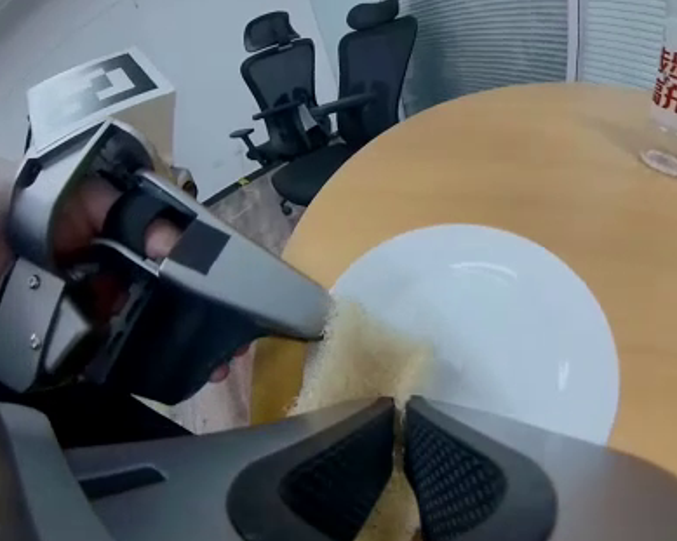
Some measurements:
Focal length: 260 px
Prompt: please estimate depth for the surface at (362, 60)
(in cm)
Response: Roughly 107.9 cm.

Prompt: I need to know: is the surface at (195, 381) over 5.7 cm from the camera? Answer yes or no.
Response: Yes.

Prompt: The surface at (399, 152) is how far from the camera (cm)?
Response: Maybe 33.3 cm.

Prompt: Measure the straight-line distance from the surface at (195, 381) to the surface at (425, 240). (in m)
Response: I get 0.149 m.

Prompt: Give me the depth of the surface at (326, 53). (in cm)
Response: 202.8 cm.

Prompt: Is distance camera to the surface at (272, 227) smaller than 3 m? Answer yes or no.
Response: Yes.

